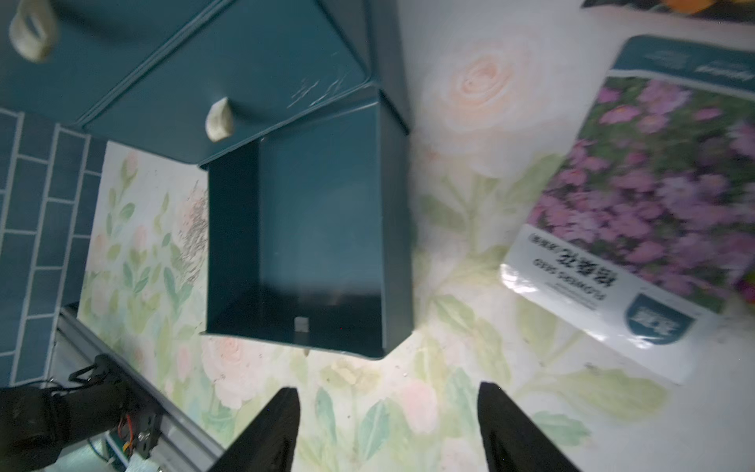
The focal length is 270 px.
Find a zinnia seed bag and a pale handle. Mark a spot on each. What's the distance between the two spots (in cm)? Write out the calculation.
Zinnia seed bag: at (630, 254), depth: about 16.1 cm
Pale handle: at (218, 123), depth: about 16.2 cm
Offset in the image plane: about 26.2 cm
Depth offset = 16.2 - 16.1 = 0.1 cm
Distance = sqrt(offset in the image plane^2 + depth offset^2) = sqrt(26.2^2 + 0.1^2) = 26.2 cm
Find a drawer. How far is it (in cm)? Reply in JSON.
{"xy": [271, 56], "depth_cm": 14.0}
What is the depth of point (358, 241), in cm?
25.0
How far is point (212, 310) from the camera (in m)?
0.249
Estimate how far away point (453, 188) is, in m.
0.217
